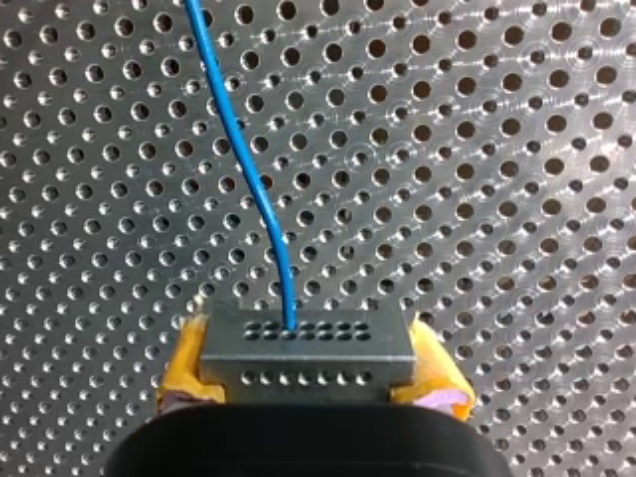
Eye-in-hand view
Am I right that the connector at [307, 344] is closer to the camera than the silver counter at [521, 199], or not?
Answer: Yes.
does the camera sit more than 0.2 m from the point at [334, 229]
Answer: Yes.
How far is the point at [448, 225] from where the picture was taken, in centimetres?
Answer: 30.5
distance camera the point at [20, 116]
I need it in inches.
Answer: 12.3
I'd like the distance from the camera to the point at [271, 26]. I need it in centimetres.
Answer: 28.3
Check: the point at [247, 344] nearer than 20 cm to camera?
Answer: Yes.
